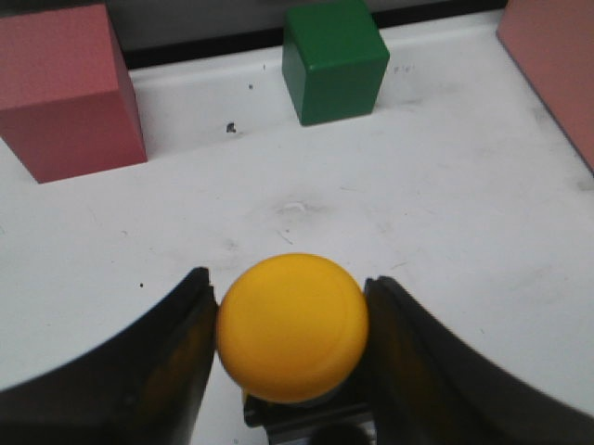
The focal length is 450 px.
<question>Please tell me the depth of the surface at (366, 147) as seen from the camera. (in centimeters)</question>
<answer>28.5 cm</answer>
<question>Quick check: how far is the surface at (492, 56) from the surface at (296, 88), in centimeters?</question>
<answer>15.5 cm</answer>
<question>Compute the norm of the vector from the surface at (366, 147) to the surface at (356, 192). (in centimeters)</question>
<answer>3.4 cm</answer>
